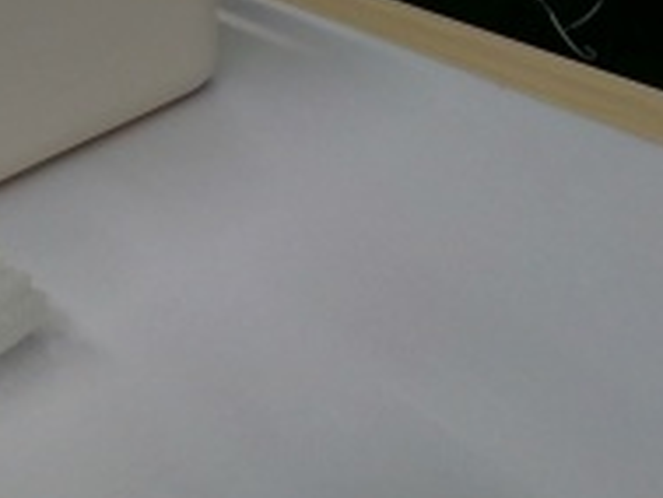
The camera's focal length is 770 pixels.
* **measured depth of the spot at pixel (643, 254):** 0.338 m.
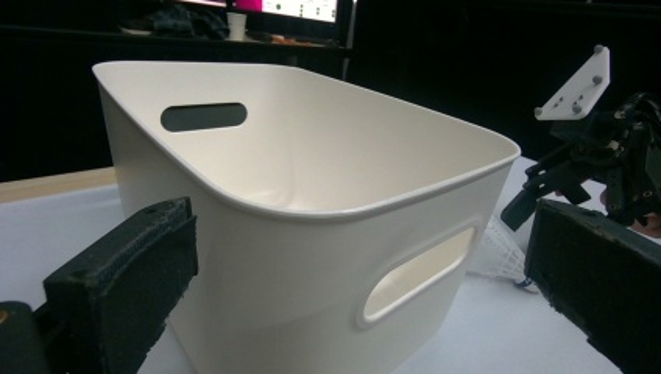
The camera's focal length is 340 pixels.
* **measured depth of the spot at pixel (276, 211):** 0.099 m.
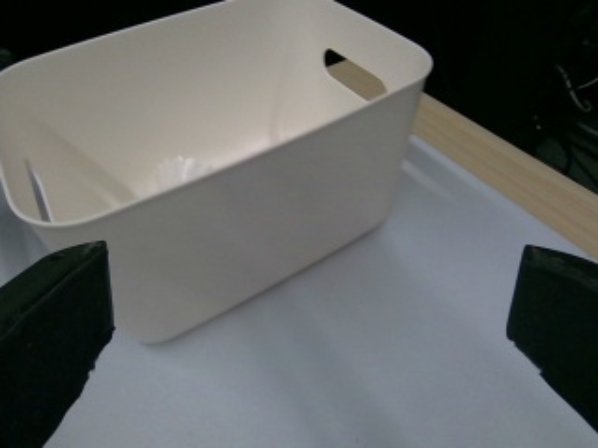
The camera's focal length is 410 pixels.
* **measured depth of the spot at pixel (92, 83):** 0.301 m.
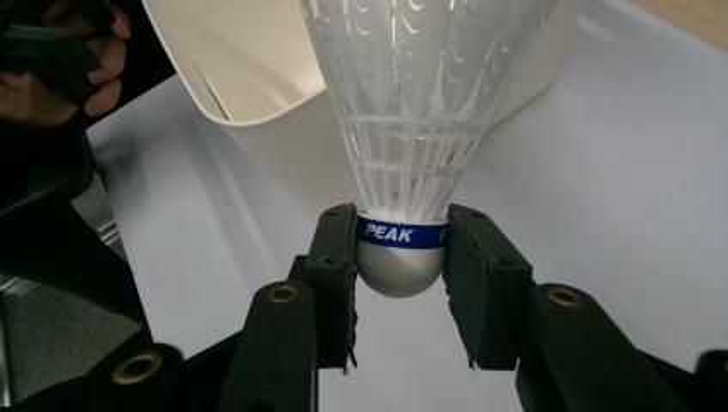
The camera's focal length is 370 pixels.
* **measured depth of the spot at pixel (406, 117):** 0.070 m.
